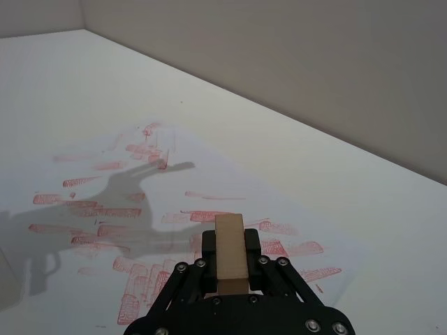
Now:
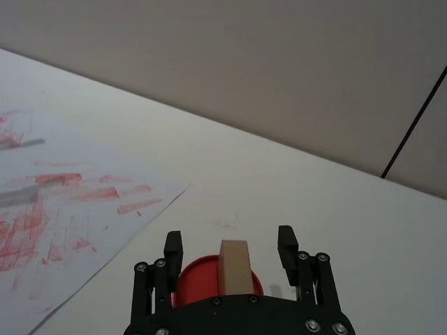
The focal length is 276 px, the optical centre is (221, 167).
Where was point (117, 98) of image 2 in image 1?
[256, 114]
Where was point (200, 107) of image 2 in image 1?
[356, 135]
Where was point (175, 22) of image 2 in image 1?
[352, 31]
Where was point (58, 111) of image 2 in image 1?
[199, 126]
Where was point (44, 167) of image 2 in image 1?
[197, 200]
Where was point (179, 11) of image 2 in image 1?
[361, 18]
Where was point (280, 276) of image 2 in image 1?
out of view
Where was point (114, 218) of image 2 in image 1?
hidden
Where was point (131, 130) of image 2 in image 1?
[281, 159]
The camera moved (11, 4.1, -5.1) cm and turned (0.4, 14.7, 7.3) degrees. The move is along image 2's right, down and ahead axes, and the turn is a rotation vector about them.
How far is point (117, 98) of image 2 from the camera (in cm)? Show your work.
Same point in image 1: (256, 114)
Lens distortion: small
With the camera's turn undone = (256, 114) rotated by (-0.4, -14.7, -7.3) degrees = (178, 116)
Disparity in x = 178 − 117 = 61 px
Pixels from centre = 178 − 221 = -43 px
Depth = (focal length × move right − pixels from centre × move ahead) ÷ disparity = (276 × 11 − (-43) × (-5.1)) ÷ 61 = (3036 − 219.3) ÷ 61 = 2816.7 ÷ 61 = 46.2 cm
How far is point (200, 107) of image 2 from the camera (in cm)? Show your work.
Same point in image 1: (356, 135)
Lens distortion: small
With the camera's turn undone = (356, 135) rotated by (-0.4, -14.7, -7.3) degrees = (272, 128)
Disparity in x = 272 − 200 = 72 px
Pixels from centre = 272 − 221 = 51 px
Depth = (focal length × move right − pixels from centre × move ahead) ÷ disparity = (276 × 11 − 51 × (-5.1)) ÷ 72 = (3036 − (-260.1)) ÷ 72 = 3296.1 ÷ 72 = 45.8 cm
